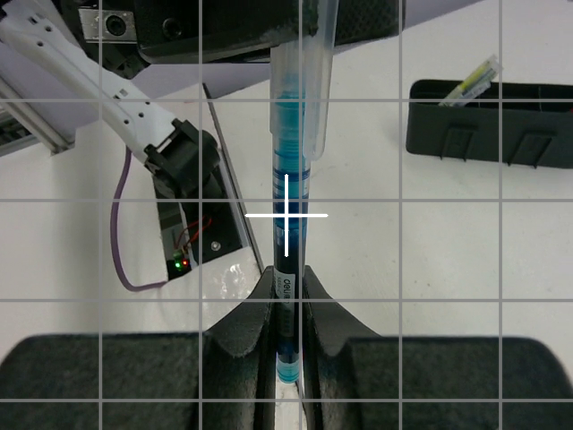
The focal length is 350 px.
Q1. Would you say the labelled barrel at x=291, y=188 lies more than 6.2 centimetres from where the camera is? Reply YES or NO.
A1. YES

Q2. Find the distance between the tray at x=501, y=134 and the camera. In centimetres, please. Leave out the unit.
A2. 45.8

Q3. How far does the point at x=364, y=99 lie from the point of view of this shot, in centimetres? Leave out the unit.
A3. 61.4

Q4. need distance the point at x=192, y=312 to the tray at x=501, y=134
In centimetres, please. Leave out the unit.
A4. 46.9

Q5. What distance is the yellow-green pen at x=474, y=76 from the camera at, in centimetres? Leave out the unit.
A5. 44.4

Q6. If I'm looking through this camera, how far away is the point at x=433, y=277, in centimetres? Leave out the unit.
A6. 43.8

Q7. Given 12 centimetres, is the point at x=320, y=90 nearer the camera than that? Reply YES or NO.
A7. YES

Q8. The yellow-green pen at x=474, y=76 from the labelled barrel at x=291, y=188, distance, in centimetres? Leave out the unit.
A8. 45.7

